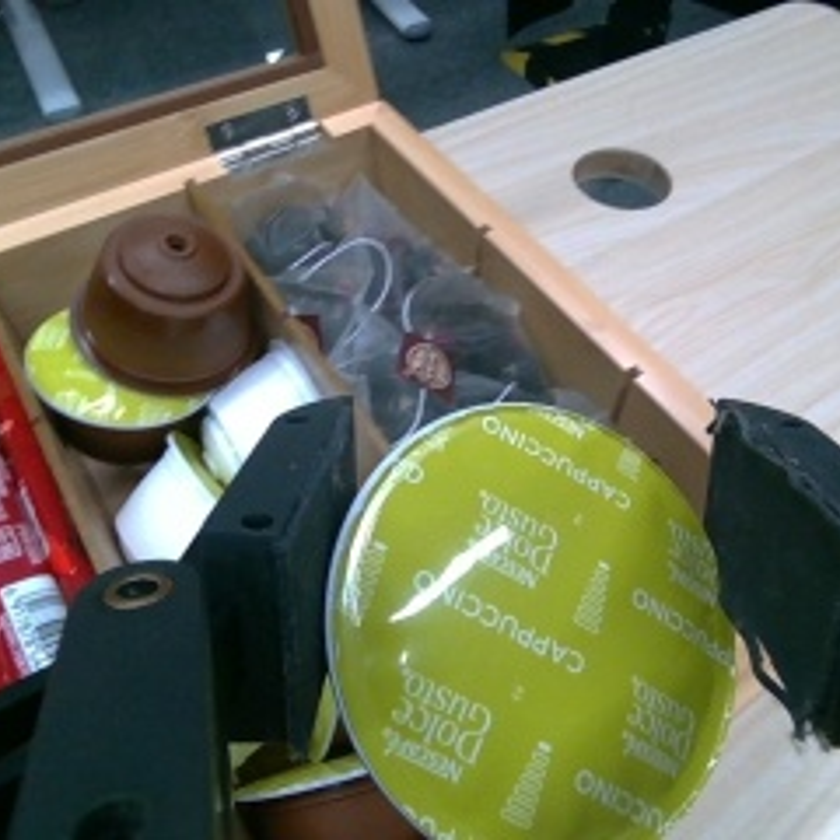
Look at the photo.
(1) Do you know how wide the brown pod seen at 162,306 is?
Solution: Roughly 4.8 cm
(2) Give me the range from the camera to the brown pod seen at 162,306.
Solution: Roughly 20.1 cm
